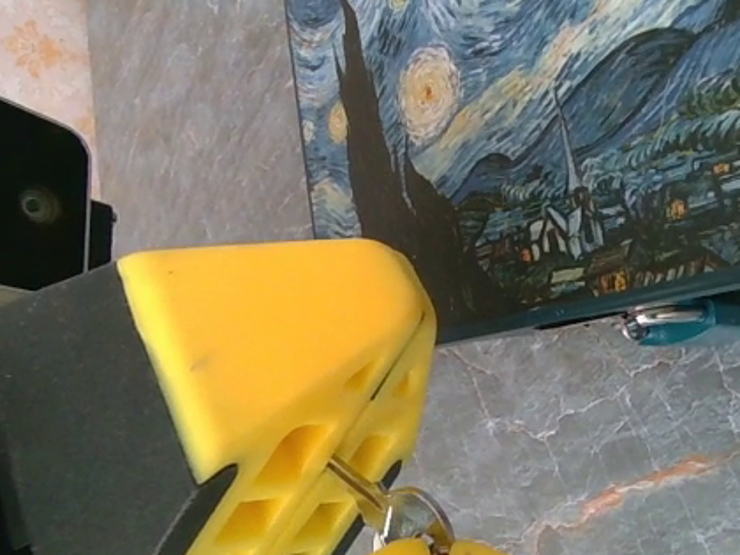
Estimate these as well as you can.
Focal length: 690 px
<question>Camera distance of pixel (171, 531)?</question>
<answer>8.5 cm</answer>
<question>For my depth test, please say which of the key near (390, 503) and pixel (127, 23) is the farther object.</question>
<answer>pixel (127, 23)</answer>
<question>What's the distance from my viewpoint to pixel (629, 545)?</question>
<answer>20.6 cm</answer>
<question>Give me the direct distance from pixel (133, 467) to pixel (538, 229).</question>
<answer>9.0 cm</answer>
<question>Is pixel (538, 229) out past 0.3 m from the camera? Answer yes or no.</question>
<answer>no</answer>
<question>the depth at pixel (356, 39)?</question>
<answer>19.5 cm</answer>
